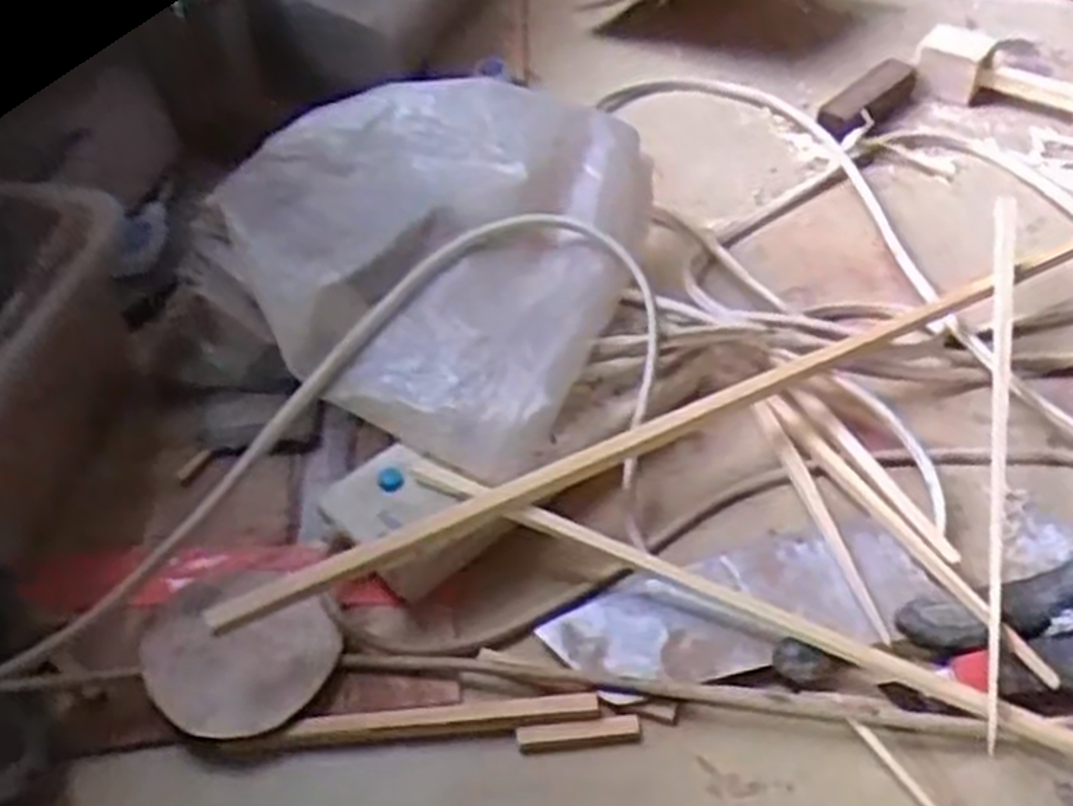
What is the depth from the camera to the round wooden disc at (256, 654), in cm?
51.9
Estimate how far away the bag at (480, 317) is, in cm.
62.4
